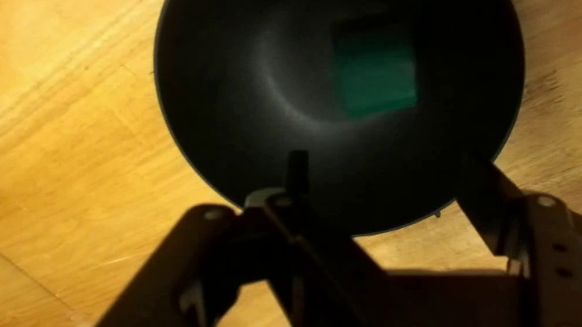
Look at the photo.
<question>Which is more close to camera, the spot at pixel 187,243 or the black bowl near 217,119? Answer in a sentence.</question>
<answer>Comparing the spot at pixel 187,243 with the black bowl near 217,119, the nearer to the camera is the spot at pixel 187,243.</answer>
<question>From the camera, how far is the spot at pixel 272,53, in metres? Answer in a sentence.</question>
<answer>Seen from the camera, the spot at pixel 272,53 lies at a depth of 0.253m.</answer>
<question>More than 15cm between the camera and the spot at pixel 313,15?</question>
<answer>Yep.</answer>
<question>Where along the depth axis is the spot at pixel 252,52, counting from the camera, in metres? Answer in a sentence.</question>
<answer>The z-distance from the camera to the spot at pixel 252,52 is 0.249m.</answer>
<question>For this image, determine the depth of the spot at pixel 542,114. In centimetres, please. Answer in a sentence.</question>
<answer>The distance from the camera to the spot at pixel 542,114 is 25.3cm.</answer>
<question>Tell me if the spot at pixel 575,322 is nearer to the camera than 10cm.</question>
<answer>Yep.</answer>
